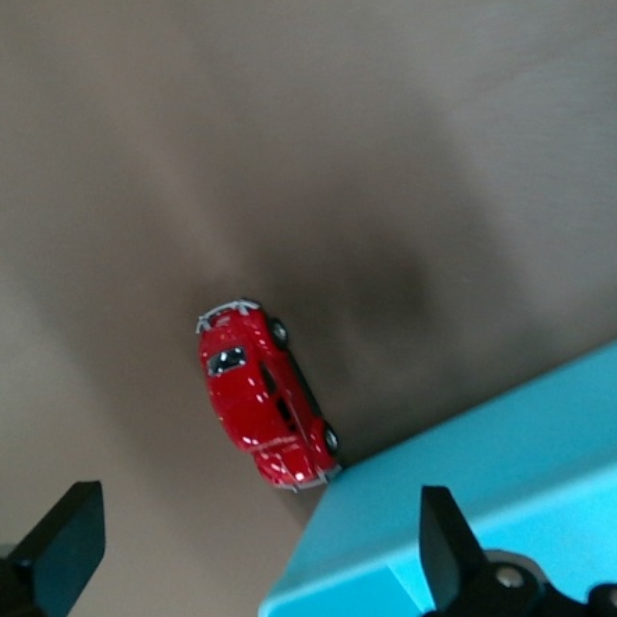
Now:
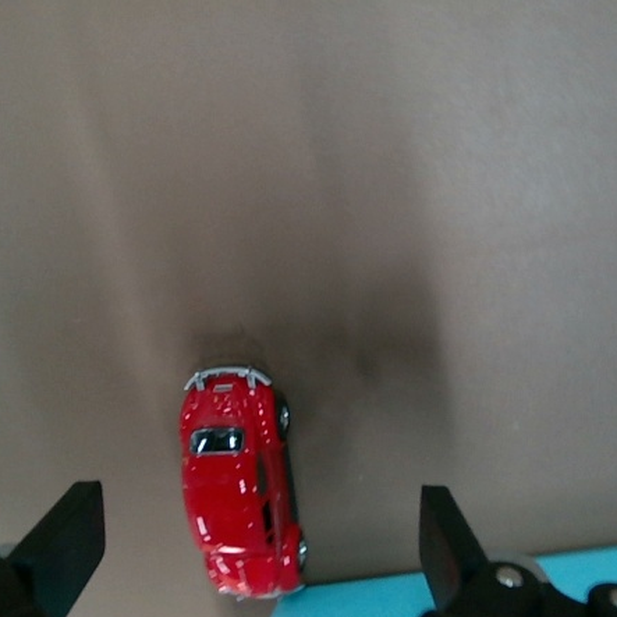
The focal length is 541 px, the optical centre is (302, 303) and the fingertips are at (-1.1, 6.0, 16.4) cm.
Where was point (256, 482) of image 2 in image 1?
[266, 385]
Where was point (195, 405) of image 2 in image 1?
[207, 343]
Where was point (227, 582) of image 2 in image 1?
[276, 476]
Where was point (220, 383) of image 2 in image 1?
[220, 319]
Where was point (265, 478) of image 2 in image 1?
[272, 380]
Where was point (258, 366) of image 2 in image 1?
[247, 298]
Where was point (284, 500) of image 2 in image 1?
[299, 397]
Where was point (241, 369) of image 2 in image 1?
[232, 303]
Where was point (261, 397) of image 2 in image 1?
[253, 319]
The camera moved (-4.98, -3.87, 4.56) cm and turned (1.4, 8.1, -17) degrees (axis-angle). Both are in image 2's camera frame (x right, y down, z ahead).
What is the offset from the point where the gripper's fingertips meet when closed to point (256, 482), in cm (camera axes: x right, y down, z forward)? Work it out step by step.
Match in image 1: (266, 385)
Lens distortion: small
With the camera's turn undone = (266, 385) rotated by (-1.4, -8.1, 17) degrees = (164, 374)
Parallax in y = 374 - 482 = -108 px
Pixels from centre = 374 - 303 = 71 px
Depth = (focal length * move down - pixels from centre * move ahead) / parallax = (541 * (-3.87) - 71 * 4.56) / (-108) = (-2093.67 - 323.76) / (-108) = -2417.43 / (-108) = 22.4 cm
Right of the camera = (x - centre x) * depth / focal length = (256 - 302) * 22.4 / 541 = -1.9 cm
Down from the camera = (y - centre y) * depth / focal length = (482 - 303) * 22.4 / 541 = 7.4 cm
Offset = (right, down, depth) - fingertips = (-1.9, 7.4, 22.4) - (-1.1, 6.0, 16.4) = (-0.8, 1.4, 6.0) cm
Between the fingers? no
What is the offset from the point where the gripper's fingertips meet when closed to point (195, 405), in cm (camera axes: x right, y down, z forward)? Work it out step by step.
Match in image 1: (207, 343)
Lens distortion: small
With the camera's turn undone = (207, 343) rotated by (-1.4, -8.1, 17) degrees = (117, 316)
Parallax in y = 316 - 405 = -89 px
Pixels from centre = 316 - 303 = 13 px
Depth = (focal length * move down - pixels from centre * move ahead) / parallax = (541 * (-3.87) - 13 * 4.56) / (-89) = (-2093.67 - 59.28) / (-89) = -2152.95 / (-89) = 24.2 cm
Right of the camera = (x - centre x) * depth / focal length = (195 - 302) * 24.2 / 541 = -4.8 cm
Down from the camera = (y - centre y) * depth / focal length = (405 - 303) * 24.2 / 541 = 4.6 cm
Offset = (right, down, depth) - fingertips = (-4.8, 4.6, 24.2) - (-1.1, 6.0, 16.4) = (-3.7, -1.4, 7.8) cm
Between the fingers? no
